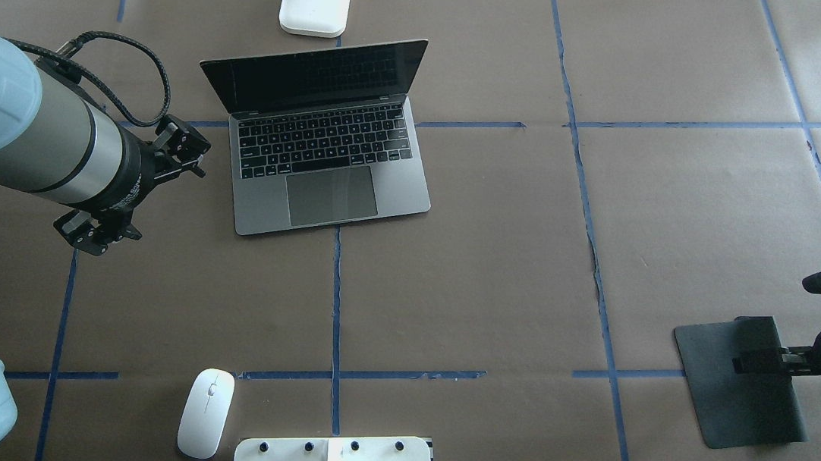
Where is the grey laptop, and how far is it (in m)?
(277, 106), 0.895 m
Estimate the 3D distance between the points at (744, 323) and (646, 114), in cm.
35.6
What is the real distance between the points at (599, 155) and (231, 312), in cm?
64.6
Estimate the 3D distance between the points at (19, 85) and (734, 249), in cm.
95.7
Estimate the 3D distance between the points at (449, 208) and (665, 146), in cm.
38.9
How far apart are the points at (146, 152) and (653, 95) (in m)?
0.860
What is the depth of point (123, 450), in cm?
71.8
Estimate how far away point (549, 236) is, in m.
0.829
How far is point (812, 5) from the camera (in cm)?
99.2
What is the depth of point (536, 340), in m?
0.776
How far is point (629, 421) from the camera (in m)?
0.739
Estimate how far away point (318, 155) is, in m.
0.862
